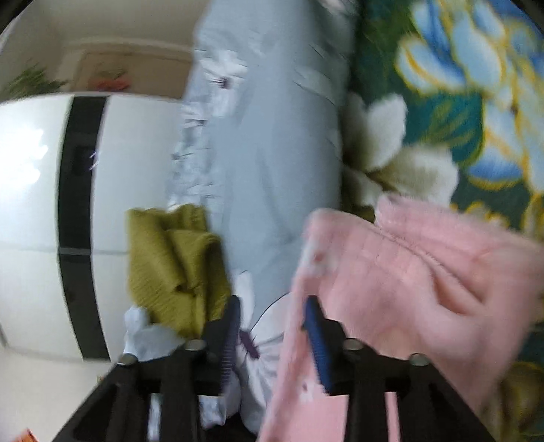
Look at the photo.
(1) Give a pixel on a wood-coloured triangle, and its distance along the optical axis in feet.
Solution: This photo doesn't show any wood-coloured triangle.
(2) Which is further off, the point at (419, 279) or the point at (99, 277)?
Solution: The point at (99, 277) is the farther one.
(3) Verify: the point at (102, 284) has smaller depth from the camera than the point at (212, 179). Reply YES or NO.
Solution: NO
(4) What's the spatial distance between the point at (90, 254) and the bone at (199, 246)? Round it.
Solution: I can't tell, because I don't see any bone.
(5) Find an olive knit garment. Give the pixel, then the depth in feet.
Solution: (175, 263), 1 foot
